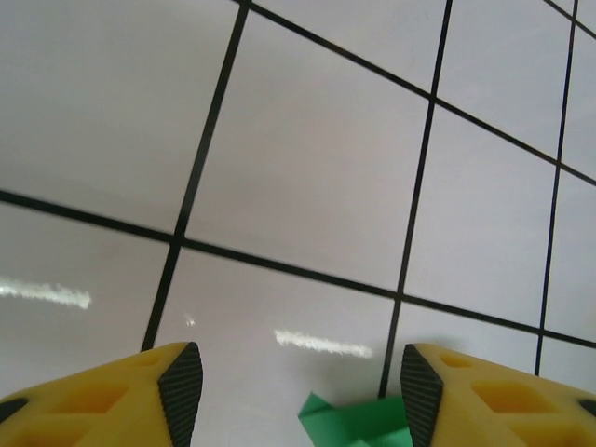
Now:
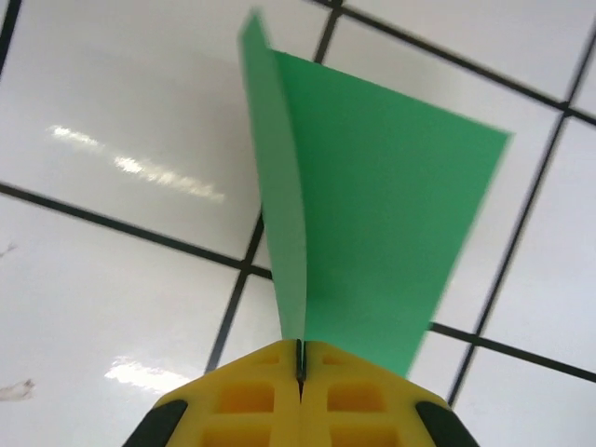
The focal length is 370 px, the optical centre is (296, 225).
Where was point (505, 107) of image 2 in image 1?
[508, 341]
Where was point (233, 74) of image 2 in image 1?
[332, 370]
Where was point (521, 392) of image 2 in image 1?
out of view
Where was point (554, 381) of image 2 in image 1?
out of view
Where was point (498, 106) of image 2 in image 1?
[504, 341]
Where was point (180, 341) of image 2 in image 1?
out of view
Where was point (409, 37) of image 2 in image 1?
[446, 307]
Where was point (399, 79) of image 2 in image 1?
[444, 340]
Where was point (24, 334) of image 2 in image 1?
out of view
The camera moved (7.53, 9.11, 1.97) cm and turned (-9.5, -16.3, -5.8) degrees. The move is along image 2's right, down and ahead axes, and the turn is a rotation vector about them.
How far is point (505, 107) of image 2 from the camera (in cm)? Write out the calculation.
Match in image 1: (508, 341)
Lens distortion: small
Without the rotation = (508, 341) rotated by (9.5, 16.3, 5.8) degrees = (650, 325)
Shift in y = 325 − 107 = 218 px
Pixels from centre = 325 − 225 = 100 px
Depth = (focal length × move down − pixels from centre × move ahead) / shift = (370 × 9.11 − 100 × 1.97) / 218 = (3370.7 − 197) / 218 = 3173.7 / 218 = 14.6 cm
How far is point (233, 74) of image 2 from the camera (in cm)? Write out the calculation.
Match in image 1: (332, 370)
Lens distortion: small
Without the rotation = (332, 370) rotated by (9.5, 16.3, 5.8) degrees = (427, 318)
Shift in y = 318 − 74 = 244 px
Pixels from centre = 318 − 225 = 93 px
Depth = (focal length × move down − pixels from centre × move ahead) / shift = (370 × 9.11 − 93 × 1.97) / 244 = (3370.7 − 183.21) / 244 = 3187.49 / 244 = 13.1 cm
